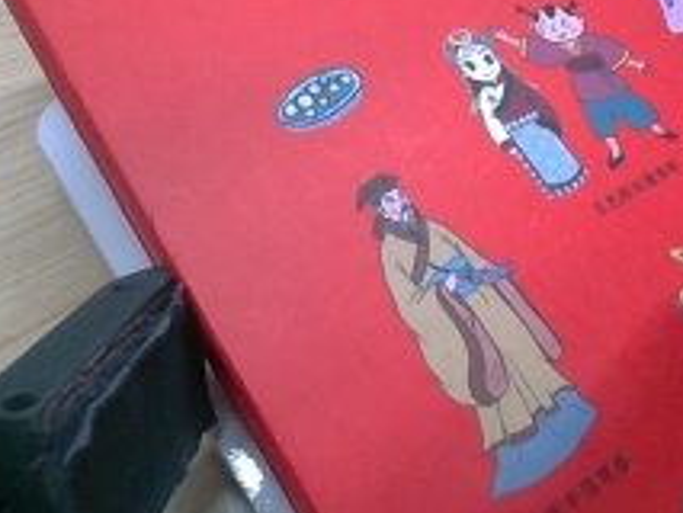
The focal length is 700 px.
Input: From the camera's point of view, is pixel [49, 14] or pixel [296, 472] farther away?
Output: pixel [49, 14]
Input: Give an estimate of the distance between pixel [665, 280] and pixel [668, 335]. I need it in cm. Number only.
Output: 0.8
Input: is the camera less than 5 cm away from pixel [569, 258]
Output: no
Input: How much distance separates the camera from pixel [396, 8]? I need it in cm. Number only.
Output: 11.2
Input: does pixel [248, 469] exceed 20 cm in distance from the camera
Output: no
Input: Estimate the distance from the camera to pixel [668, 335]. I need it in cm. Number only.
Output: 9.0
Input: distance pixel [296, 472] and pixel [49, 14]
I need it in cm. Number only.
Output: 7.3
